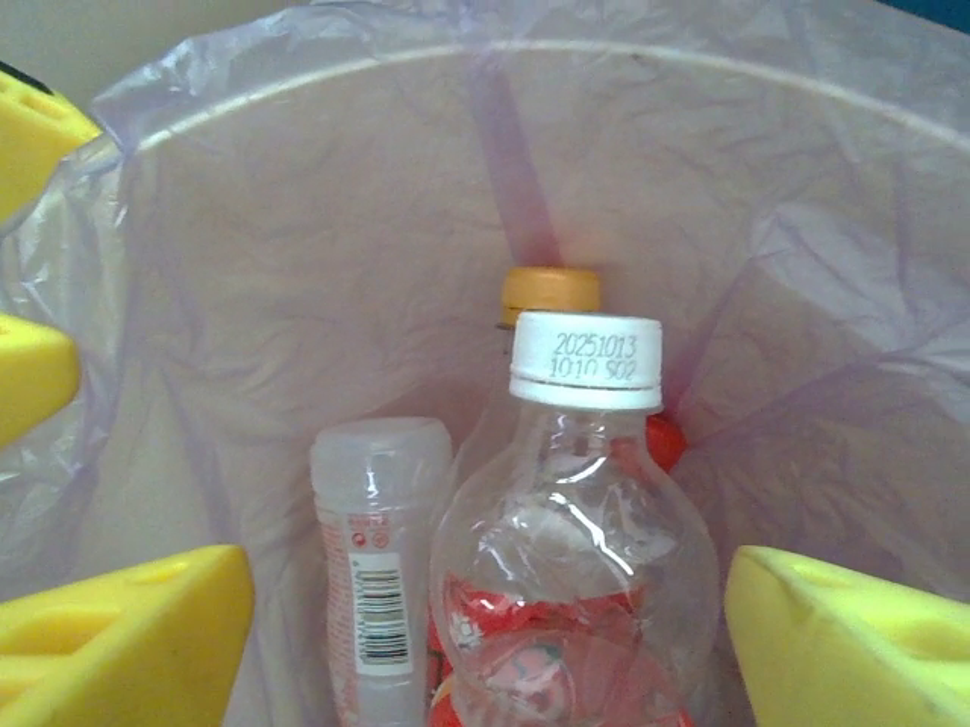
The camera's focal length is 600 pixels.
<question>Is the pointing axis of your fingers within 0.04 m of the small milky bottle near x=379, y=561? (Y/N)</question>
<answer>N</answer>
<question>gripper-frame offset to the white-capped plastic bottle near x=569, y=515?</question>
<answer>right: 1.9 cm; down: 2.7 cm; forward: 4.5 cm</answer>
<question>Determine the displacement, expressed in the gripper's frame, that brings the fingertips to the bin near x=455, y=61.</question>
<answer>left: 0.8 cm; up: 7.3 cm; forward: 8.1 cm</answer>
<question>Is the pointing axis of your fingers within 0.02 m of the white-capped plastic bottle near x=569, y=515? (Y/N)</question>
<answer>N</answer>
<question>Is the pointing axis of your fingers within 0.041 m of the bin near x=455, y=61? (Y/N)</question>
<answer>N</answer>
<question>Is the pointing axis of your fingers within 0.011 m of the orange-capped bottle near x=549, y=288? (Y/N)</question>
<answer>N</answer>
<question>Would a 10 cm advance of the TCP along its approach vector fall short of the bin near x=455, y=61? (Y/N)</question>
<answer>N</answer>
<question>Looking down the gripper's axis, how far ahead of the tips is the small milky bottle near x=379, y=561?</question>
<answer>9.4 cm</answer>
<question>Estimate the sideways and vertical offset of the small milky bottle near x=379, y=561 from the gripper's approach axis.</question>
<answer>left: 4.0 cm; down: 9.1 cm</answer>
